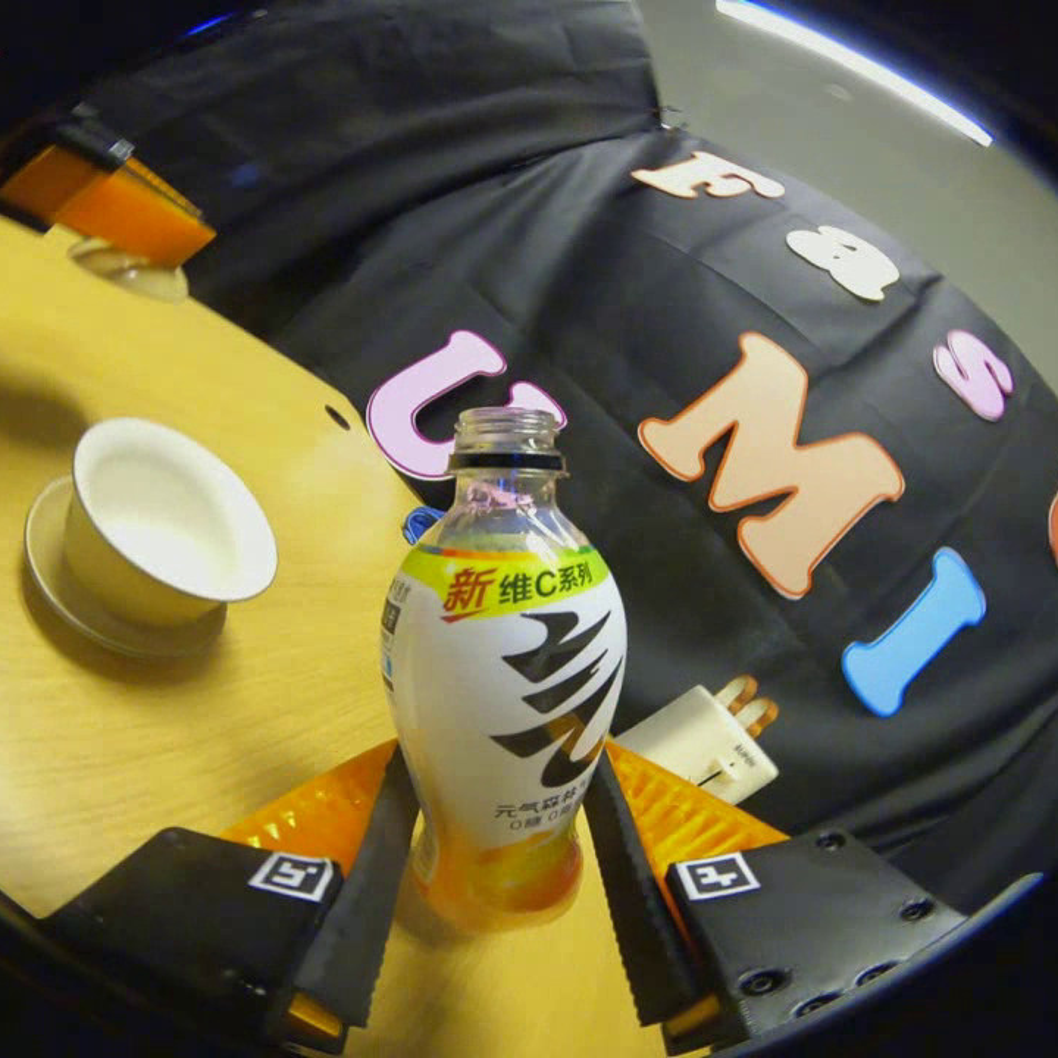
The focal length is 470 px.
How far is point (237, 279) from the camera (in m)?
0.728
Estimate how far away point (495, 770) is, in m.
0.089
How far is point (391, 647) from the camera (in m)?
0.093
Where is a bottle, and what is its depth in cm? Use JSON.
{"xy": [506, 619], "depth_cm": 8.4}
